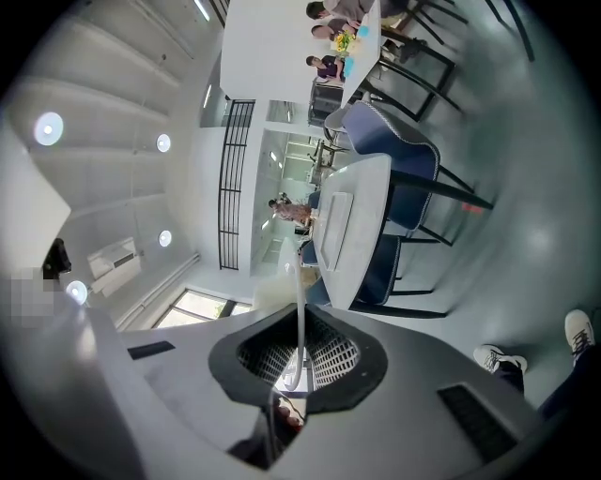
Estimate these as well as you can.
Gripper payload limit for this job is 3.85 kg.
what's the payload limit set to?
3.85 kg
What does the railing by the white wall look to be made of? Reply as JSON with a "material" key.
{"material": "metal"}
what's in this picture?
A sideways fisheye view of a bright, high-ceilinged room with tables, chairs and several people, with part of a grey device filling the bottom of the frame.
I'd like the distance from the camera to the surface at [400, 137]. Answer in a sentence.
The surface at [400, 137] is at a depth of 0.37 m.
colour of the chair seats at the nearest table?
dark blue
